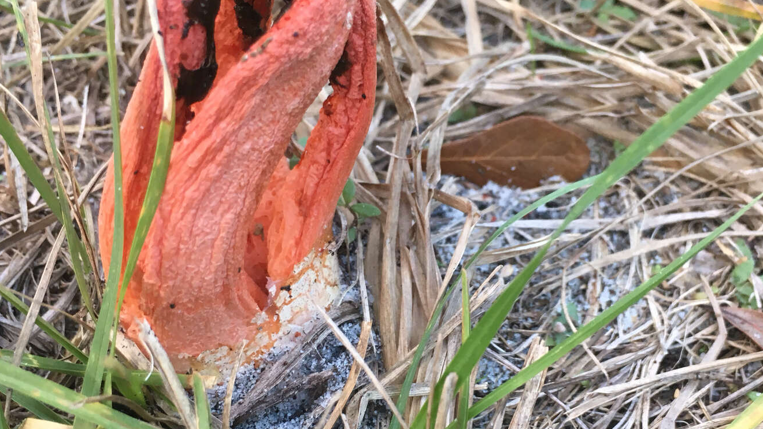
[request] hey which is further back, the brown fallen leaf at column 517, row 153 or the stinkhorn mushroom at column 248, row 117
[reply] The brown fallen leaf.
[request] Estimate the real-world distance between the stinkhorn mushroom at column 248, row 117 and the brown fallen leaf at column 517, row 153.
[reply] 10.9cm.
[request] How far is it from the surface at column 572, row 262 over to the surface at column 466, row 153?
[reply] 4.1cm.
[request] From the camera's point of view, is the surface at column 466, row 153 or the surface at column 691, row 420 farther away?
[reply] The surface at column 466, row 153.
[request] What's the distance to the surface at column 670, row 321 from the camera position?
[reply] 25.4cm.
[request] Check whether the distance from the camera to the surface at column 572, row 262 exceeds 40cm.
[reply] Nope.
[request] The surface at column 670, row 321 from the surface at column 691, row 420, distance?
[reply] 2.8cm.
